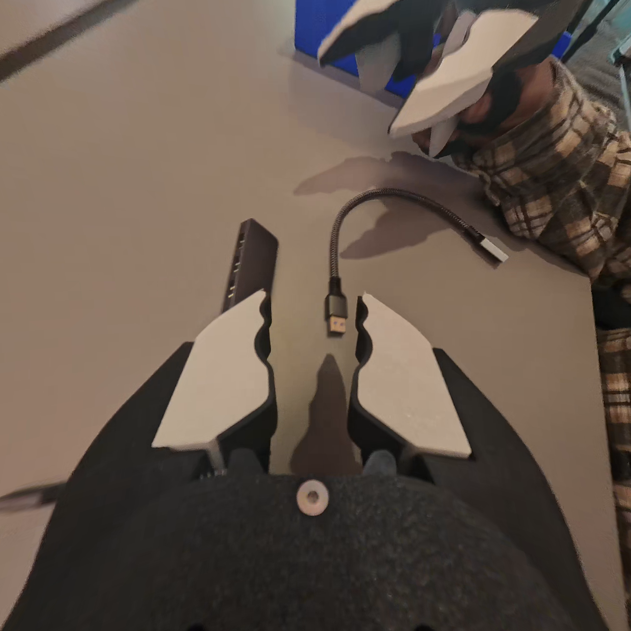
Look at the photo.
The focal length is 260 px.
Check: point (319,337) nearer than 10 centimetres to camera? Nope
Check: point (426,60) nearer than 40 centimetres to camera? Yep
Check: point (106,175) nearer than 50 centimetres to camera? Yep
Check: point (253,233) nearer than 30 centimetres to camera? Yep
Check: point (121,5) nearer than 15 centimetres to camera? Nope
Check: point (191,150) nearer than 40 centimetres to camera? Yep
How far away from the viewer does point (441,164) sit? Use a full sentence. Point (441,164) sits 30.4 centimetres from the camera.
